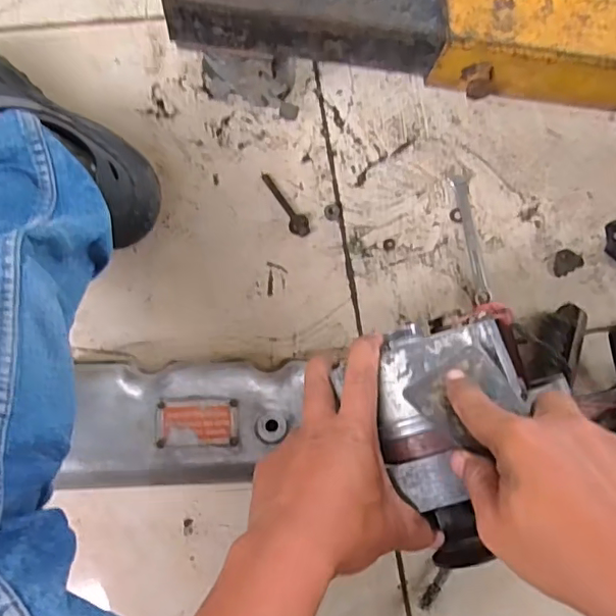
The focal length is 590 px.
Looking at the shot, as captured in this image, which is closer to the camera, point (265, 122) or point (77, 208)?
point (77, 208)

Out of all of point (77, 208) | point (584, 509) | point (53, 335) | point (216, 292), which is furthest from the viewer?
point (216, 292)

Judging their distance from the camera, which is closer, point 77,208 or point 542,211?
point 77,208

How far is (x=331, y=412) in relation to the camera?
0.380m

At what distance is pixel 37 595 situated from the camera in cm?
27.9

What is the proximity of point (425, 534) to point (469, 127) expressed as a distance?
45.9 cm

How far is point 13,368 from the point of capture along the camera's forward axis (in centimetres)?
35.8

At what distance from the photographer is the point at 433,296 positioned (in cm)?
62.1

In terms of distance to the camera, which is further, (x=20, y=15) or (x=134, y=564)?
(x=20, y=15)

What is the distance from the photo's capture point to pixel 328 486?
32.7 centimetres

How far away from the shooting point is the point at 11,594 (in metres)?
0.276

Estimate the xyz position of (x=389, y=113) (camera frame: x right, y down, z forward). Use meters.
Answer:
(0.089, -0.213, 0.645)

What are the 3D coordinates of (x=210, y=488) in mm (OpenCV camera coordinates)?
(-95, 175, 574)

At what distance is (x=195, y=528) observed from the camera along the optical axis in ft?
1.847

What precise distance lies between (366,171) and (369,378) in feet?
1.059

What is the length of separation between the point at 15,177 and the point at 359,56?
0.996 feet

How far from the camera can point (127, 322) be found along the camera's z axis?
1.916 ft

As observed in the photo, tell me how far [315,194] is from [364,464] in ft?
1.146

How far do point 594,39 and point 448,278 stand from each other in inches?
9.91

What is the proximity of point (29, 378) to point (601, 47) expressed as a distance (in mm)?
509

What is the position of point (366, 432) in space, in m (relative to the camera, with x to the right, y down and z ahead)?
(0.036, 0.077, 0.361)

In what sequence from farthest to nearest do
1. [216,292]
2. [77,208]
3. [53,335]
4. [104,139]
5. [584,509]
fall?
[216,292], [104,139], [77,208], [53,335], [584,509]

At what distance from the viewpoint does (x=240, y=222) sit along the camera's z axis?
611 millimetres
